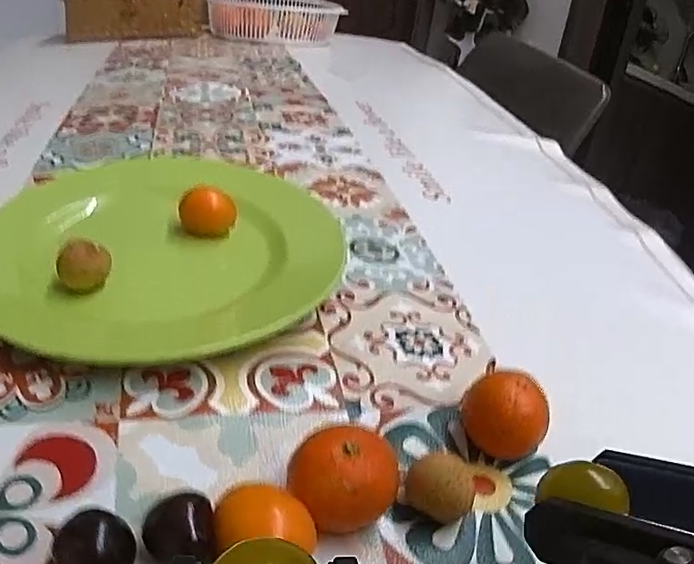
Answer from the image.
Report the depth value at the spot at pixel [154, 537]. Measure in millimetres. I'd say 157 millimetres.
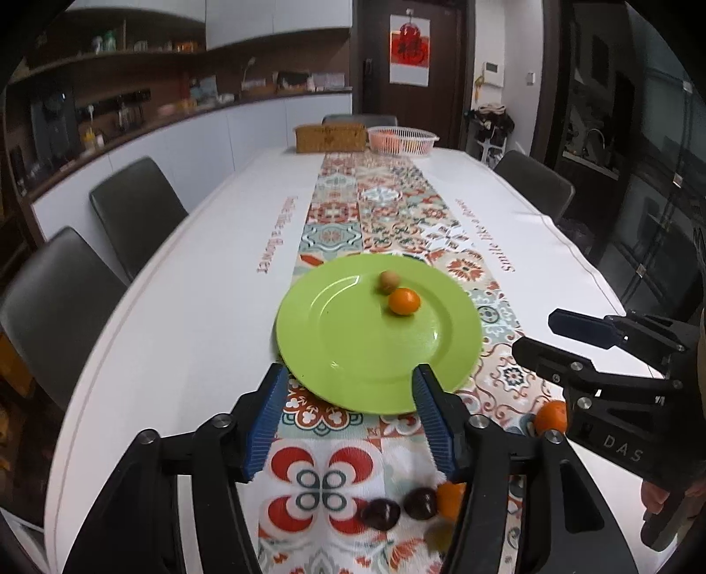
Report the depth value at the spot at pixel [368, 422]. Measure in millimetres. I'd say 218 millimetres.
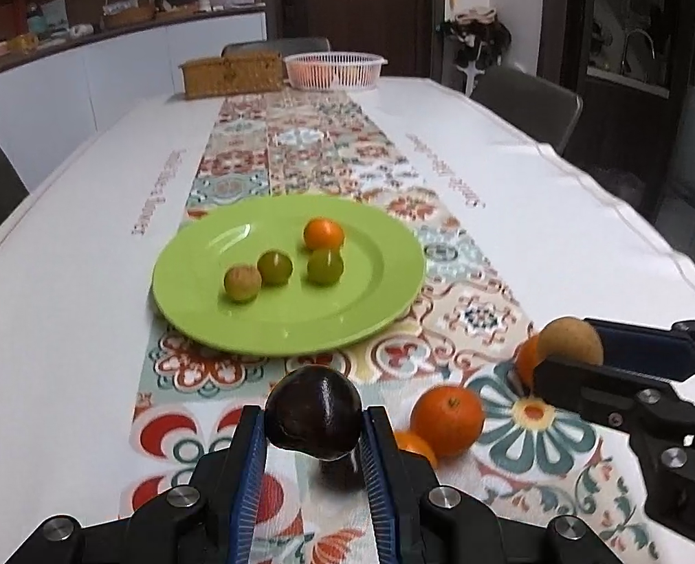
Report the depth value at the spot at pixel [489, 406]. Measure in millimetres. I'd say 245 millimetres.
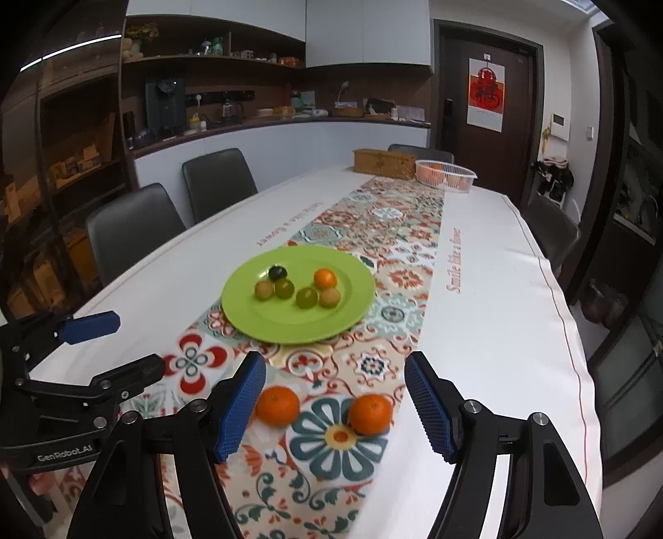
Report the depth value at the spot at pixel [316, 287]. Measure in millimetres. I'd say 377 millimetres.
